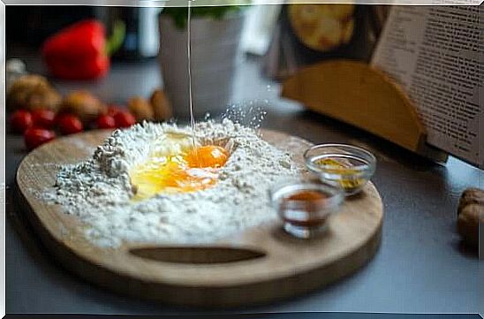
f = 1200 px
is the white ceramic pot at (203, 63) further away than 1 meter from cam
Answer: Yep
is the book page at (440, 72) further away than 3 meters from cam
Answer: Nope
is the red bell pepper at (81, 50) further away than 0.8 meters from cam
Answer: Yep
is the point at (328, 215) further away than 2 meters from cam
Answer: Nope
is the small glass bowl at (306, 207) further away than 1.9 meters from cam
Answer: Nope
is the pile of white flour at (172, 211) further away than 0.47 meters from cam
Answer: Yep
